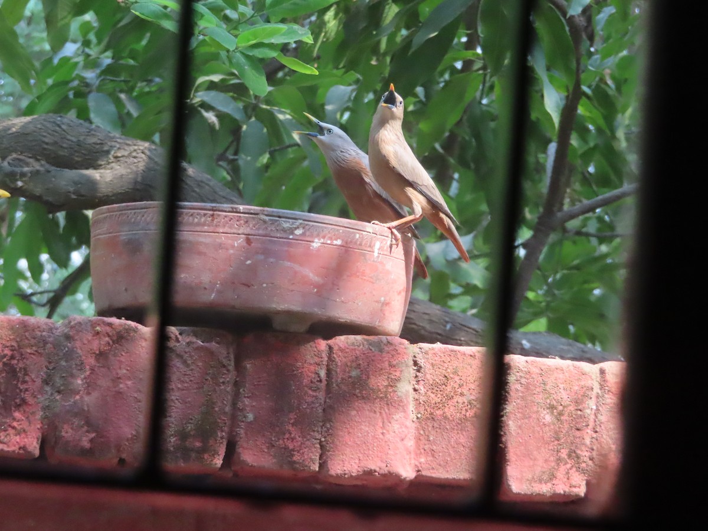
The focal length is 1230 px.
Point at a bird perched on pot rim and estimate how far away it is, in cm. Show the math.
Position in the image: (406, 172)
Endpoints: (376, 110), (465, 261)
Size in the image = √((465 − 376)² + (261 − 110)²) = 175 px
Real size ≈ 20.7 cm
Distance from the camera = focal length × real size / size in the image = 1230 × 20.7 / 175 = 145.5 cm
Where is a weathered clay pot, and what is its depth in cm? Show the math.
Position in the image: (255, 268)
Endpoints: (91, 253), (407, 284)
Size in the image = √((407 − 91)² + (284 − 253)²) = 318 px
Real size ≈ 30.2 cm
Distance from the camera = focal length × real size / size in the image = 1230 × 30.2 / 318 = 116.8 cm
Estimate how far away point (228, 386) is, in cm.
111.9
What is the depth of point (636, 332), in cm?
90.9
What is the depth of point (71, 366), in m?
1.090
